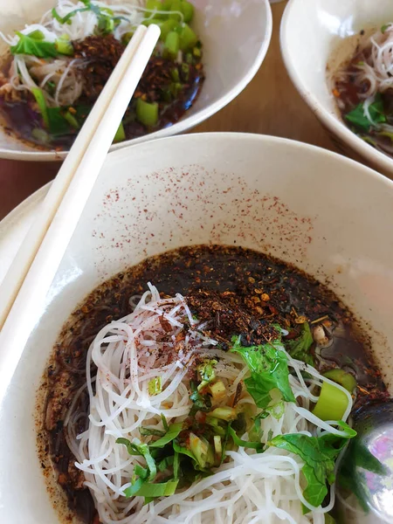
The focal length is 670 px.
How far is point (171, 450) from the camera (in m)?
0.227
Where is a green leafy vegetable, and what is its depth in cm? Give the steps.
Position in the image: (315, 458)
Edges: (314, 437), (317, 506)
Size in the image = sqrt((317 - 314)^2 + (506 - 437)^2) = 69 px
True size ≈ 2.3 cm
Distance from the camera = focal length * true size / size in the image = 670 * 2.3 / 69 = 22.3 cm
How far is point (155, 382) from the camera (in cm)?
23.1
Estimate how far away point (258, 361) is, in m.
0.228
